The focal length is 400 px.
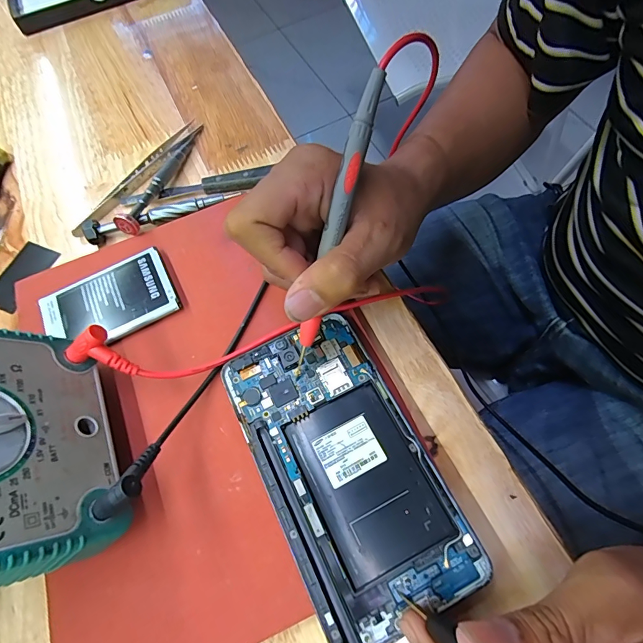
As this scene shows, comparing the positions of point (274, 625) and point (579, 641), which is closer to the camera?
point (579, 641)

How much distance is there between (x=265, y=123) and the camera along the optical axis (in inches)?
13.02

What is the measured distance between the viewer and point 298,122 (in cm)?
140.0

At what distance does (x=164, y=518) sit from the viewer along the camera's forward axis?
0.20m

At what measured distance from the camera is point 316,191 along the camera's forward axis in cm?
18.3

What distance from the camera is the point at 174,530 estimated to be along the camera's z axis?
19.7 centimetres

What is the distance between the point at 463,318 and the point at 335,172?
0.31 meters

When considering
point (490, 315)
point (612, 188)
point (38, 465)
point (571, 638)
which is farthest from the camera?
point (490, 315)

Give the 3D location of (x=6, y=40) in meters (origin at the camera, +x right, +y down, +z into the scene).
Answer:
(-0.323, -0.289, 0.413)

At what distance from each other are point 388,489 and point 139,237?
0.23m

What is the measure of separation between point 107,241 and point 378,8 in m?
1.03

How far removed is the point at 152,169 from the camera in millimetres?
310

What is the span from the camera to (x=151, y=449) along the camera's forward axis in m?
0.19

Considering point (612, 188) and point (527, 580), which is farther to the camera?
point (612, 188)

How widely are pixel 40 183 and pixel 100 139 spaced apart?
0.06 metres

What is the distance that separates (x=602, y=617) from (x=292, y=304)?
0.16 meters

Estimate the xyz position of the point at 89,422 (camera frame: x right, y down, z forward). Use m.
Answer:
(-0.112, 0.049, 0.195)

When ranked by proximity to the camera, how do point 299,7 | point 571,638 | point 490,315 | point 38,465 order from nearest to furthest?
1. point 571,638
2. point 38,465
3. point 490,315
4. point 299,7

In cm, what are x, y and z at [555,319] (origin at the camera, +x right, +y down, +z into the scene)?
(21.6, -0.2, 37.1)

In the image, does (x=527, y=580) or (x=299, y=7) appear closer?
(x=527, y=580)

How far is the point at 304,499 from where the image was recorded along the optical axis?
19.2cm

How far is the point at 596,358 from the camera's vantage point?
35.4cm
